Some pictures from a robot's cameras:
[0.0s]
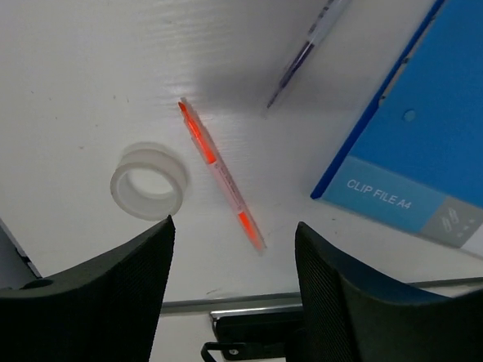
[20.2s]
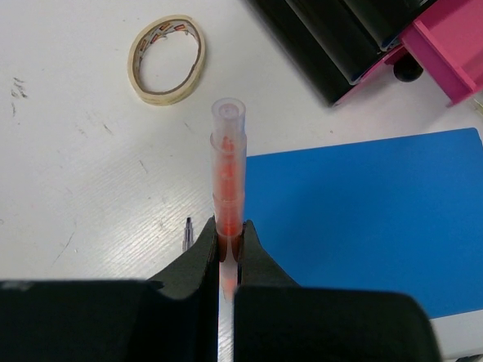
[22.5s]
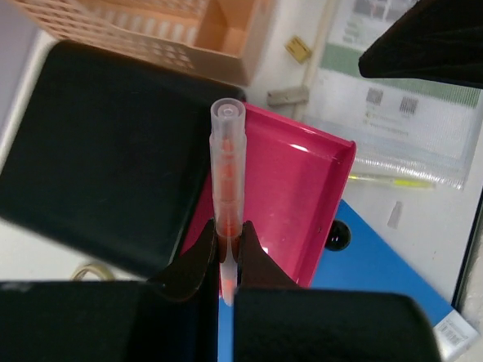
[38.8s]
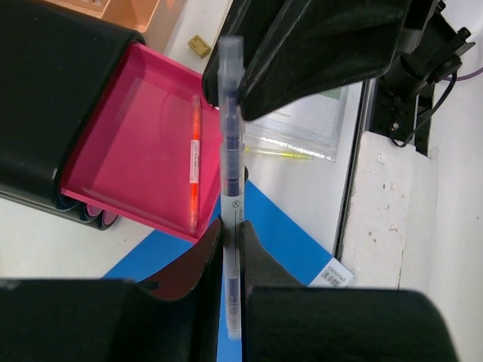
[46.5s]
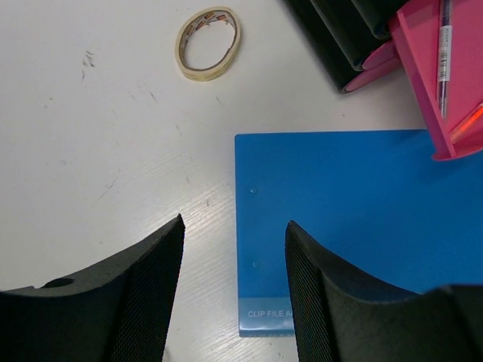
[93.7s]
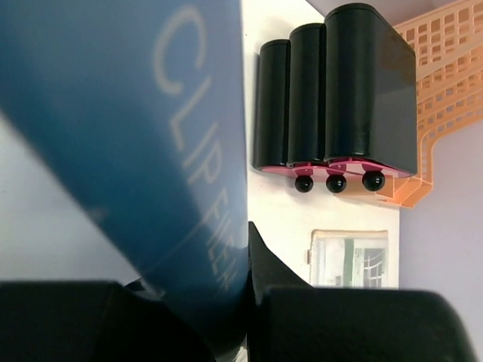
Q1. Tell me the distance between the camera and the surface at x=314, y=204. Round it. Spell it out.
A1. Sixty centimetres.

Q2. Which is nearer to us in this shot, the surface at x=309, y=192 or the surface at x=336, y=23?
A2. The surface at x=336, y=23.

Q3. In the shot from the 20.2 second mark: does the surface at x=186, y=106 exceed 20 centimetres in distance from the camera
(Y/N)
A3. Y.

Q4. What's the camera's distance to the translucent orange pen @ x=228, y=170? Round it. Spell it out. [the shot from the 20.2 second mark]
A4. Nine centimetres.

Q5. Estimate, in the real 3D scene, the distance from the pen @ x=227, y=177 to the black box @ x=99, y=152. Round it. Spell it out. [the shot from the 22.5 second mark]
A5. Twenty-three centimetres.

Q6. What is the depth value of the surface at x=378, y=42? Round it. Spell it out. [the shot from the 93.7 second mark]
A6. Forty centimetres.

